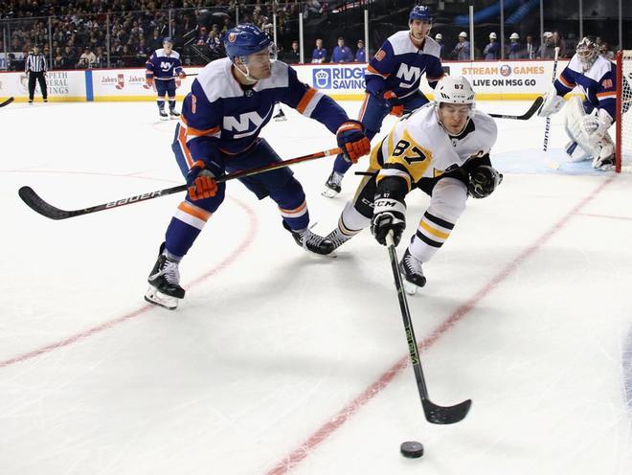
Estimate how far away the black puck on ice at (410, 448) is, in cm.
185.8
